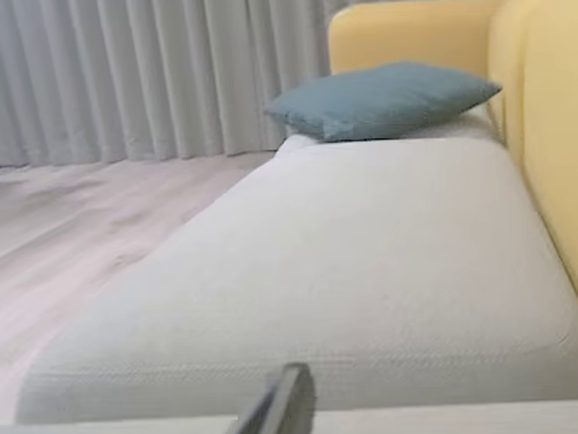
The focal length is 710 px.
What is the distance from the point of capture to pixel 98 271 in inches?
86.34

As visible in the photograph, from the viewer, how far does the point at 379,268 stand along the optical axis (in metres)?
0.761

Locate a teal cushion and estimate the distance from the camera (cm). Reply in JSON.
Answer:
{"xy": [379, 101], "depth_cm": 173.8}

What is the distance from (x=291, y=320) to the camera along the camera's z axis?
68.4cm

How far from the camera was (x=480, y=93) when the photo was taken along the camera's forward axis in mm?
1764

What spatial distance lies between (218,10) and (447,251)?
129.94 inches

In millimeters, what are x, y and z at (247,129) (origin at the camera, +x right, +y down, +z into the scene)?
(-204, -455, 4031)

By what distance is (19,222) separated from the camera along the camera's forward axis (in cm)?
292.3

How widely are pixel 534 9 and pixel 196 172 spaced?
2297 millimetres

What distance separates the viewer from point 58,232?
271.2 cm

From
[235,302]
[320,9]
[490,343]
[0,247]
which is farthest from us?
[320,9]

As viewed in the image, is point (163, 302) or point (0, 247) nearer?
point (163, 302)

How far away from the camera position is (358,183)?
1173 millimetres

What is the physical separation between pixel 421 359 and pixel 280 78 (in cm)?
340.8

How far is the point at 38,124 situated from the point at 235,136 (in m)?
1.042

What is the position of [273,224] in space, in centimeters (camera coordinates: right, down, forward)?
(-1.9, 1.1, 97.8)

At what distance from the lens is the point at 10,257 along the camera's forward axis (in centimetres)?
246.2

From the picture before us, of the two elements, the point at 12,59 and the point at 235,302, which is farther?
the point at 12,59
